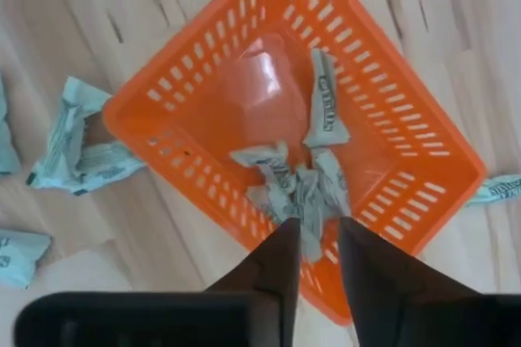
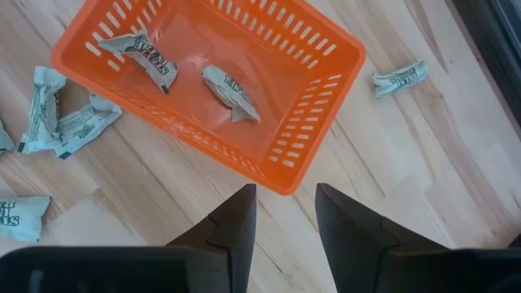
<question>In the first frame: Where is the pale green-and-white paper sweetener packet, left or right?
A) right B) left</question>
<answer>B)</answer>
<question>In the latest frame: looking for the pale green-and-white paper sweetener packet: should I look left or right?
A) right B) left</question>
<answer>B)</answer>
